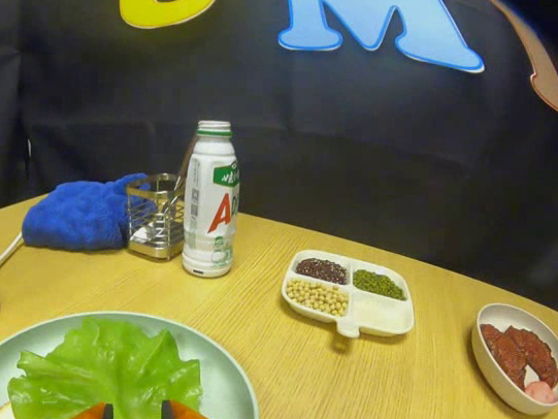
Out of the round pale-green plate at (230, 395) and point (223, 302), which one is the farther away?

Point (223, 302).

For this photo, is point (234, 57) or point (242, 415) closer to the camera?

Point (242, 415).

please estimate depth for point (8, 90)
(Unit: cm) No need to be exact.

80 cm.

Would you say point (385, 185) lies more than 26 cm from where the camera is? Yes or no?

Yes.

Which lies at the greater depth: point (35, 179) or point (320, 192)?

Point (35, 179).

